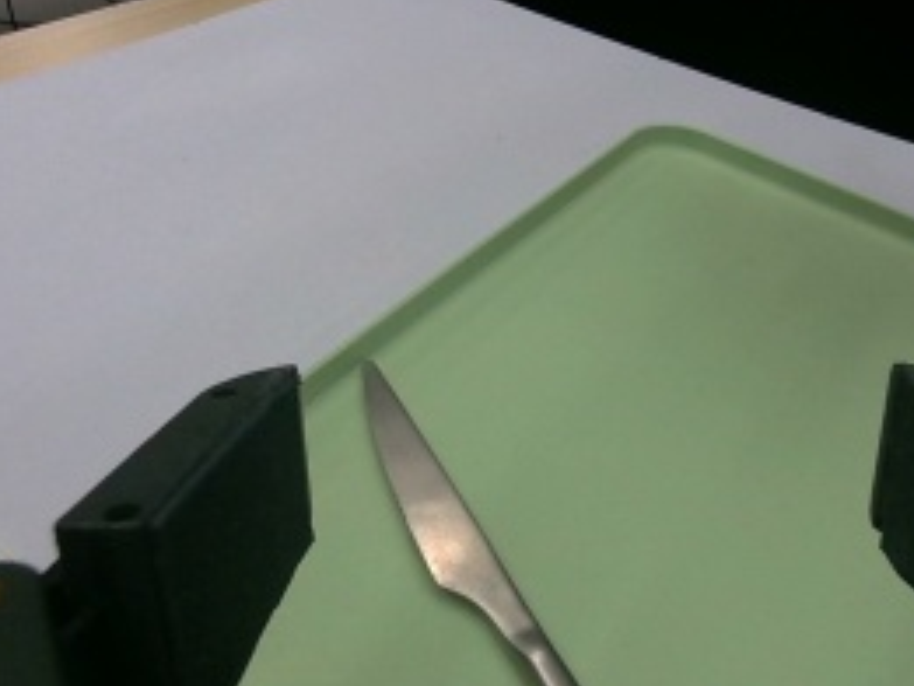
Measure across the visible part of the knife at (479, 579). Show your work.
Physical size: about 1.7 cm
Opposite edges: (455, 594), (503, 565)
Size in the image = sqrt((503 - 455)^2 + (594 - 565)^2) = 56 px
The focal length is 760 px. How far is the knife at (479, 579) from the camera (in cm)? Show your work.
Distance = focal length * physical size / size in the image = 760 * 1.7 / 56 = 23.1 cm
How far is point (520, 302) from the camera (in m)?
0.329
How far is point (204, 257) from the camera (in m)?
0.328
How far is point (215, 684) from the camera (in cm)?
7.1
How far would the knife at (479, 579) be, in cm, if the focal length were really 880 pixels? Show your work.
Distance = focal length * physical size / size in the image = 880 * 1.7 / 56 = 26.7 cm
